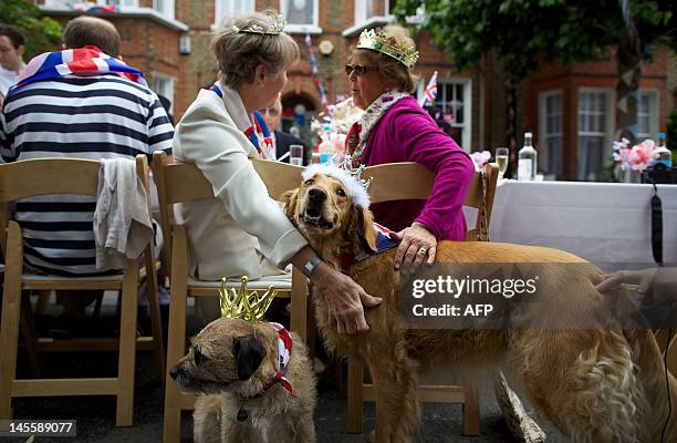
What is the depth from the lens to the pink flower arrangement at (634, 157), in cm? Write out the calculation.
Edges: (611, 154), (656, 154)
True size parallel to the image plane ≈ 32.3 cm
Size in the image = 656 - 611 = 45 px
Focal length ≈ 600 px
Depth = focal length × true size / size in the image = 600 × 32.3 / 45 = 430.7 cm
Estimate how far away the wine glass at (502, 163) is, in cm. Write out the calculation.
Edges: (502, 147), (502, 178)
True size parallel to the image plane ≈ 21.0 cm
Size in the image = 178 - 147 = 31 px
Depth = focal length × true size / size in the image = 600 × 21.0 / 31 = 406.5 cm
